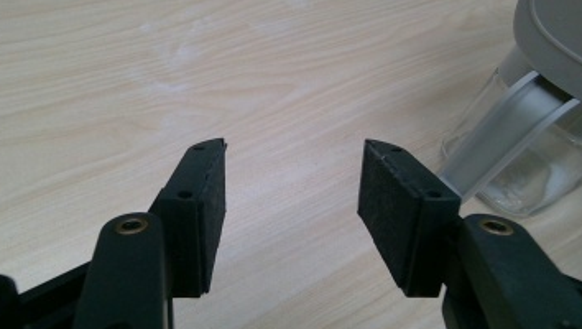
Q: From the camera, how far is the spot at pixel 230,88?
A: The spot at pixel 230,88 appears at a camera distance of 26.2 centimetres.
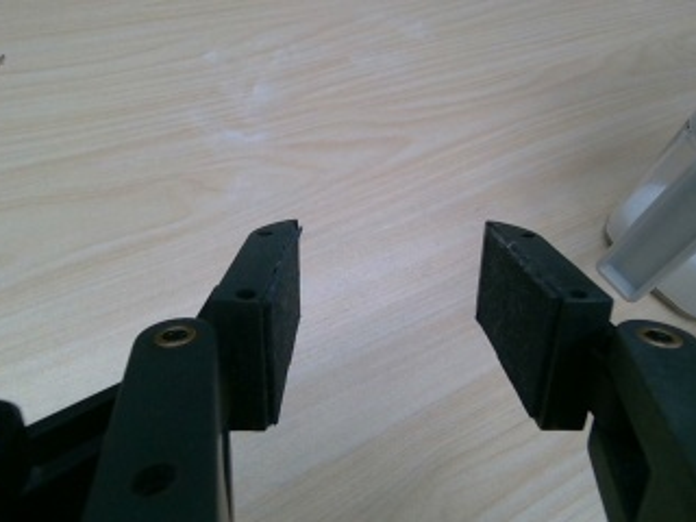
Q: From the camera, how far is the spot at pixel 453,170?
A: The spot at pixel 453,170 appears at a camera distance of 25.7 centimetres.
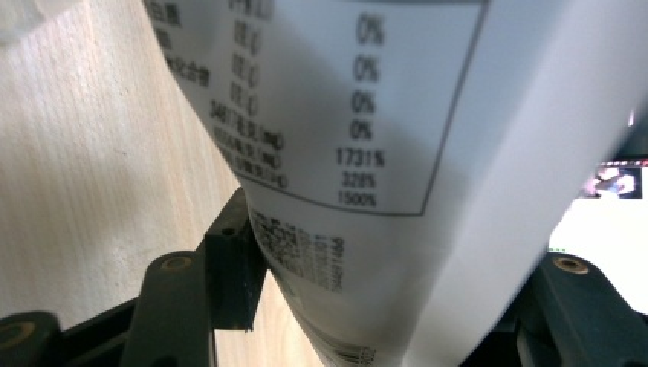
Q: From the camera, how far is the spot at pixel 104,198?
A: The spot at pixel 104,198 appears at a camera distance of 13.4 centimetres.
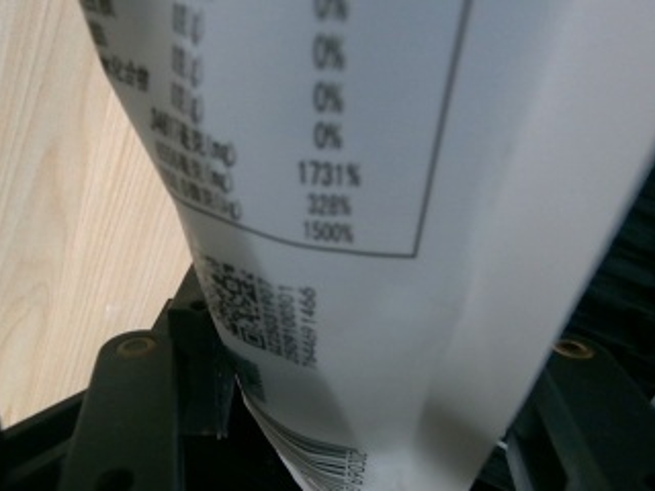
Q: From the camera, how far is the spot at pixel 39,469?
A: The spot at pixel 39,469 appears at a camera distance of 5.8 centimetres.
